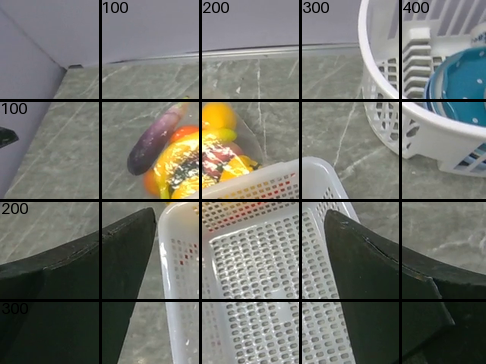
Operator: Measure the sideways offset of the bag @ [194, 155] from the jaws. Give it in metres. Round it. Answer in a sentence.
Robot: The lateral offset of the bag @ [194, 155] from the gripper fingertips is 0.09 metres to the left.
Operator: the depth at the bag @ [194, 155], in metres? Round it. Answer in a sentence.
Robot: The depth at the bag @ [194, 155] is 0.49 metres.
